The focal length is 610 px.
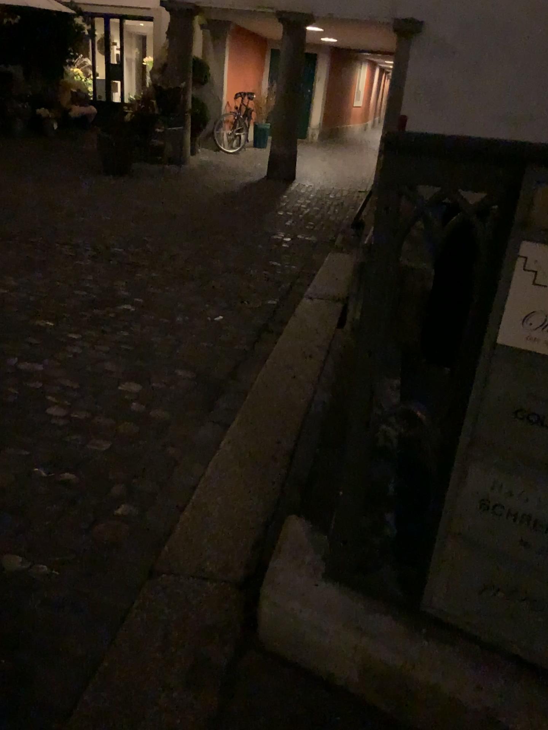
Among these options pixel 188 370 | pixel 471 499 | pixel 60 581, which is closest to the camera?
pixel 471 499

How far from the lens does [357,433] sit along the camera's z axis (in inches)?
51.1

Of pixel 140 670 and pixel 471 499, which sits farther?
pixel 140 670

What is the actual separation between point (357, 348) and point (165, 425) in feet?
4.75

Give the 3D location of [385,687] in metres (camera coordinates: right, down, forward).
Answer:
(0.25, 0.72, 1.33)

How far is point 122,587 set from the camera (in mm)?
1712

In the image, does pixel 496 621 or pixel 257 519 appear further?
pixel 257 519

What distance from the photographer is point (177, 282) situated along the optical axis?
434 cm

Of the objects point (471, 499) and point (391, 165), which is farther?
point (471, 499)

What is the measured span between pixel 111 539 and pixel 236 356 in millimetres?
1561

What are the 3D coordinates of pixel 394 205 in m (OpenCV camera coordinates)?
(0.23, -0.29, 1.14)

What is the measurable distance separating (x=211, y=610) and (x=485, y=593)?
28.5 inches

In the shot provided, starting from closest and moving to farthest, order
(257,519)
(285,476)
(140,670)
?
1. (140,670)
2. (257,519)
3. (285,476)

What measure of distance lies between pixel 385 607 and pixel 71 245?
13.7 feet

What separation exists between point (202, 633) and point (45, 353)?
75.5 inches

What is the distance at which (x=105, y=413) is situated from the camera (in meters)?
2.56

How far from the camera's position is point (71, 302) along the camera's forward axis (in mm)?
3719

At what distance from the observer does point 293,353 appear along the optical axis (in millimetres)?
3232

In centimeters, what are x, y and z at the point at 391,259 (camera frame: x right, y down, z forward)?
(23, -19, 120)

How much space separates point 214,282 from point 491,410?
11.6 ft

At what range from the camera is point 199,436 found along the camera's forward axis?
2477mm

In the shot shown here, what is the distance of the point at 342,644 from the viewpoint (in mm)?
1343

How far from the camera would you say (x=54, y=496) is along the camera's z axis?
2039 millimetres
